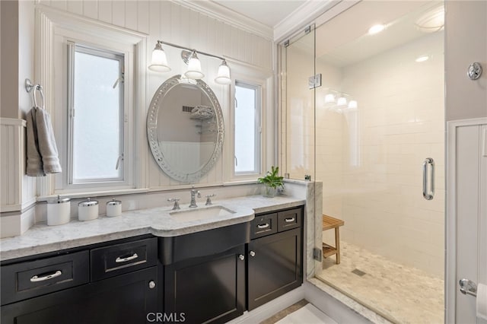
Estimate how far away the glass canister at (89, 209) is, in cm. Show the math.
Opposite edges: (88, 197), (88, 220)
Actual size ≈ 15.0 cm
Apparent size = 220 - 197 = 23 px
Focal length ≈ 220 px
Depth = focal length * actual size / apparent size = 220 * 15.0 / 23 = 143.5 cm
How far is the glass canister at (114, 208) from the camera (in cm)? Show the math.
Opposite edges: (113, 199), (113, 217)
Actual size ≈ 12.7 cm
Apparent size = 217 - 199 = 18 px
Depth = focal length * actual size / apparent size = 220 * 12.7 / 18 = 155.2 cm
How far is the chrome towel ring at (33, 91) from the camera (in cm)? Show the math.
Opposite edges: (29, 78), (34, 107)
Actual size ≈ 17.2 cm
Apparent size = sqrt((34 - 29)^2 + (107 - 78)^2) = 29 px
Depth = focal length * actual size / apparent size = 220 * 17.2 / 29 = 130.5 cm
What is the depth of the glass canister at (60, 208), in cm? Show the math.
Opposite edges: (58, 195), (58, 225)
Actual size ≈ 18.5 cm
Apparent size = 225 - 195 = 30 px
Depth = focal length * actual size / apparent size = 220 * 18.5 / 30 = 135.7 cm
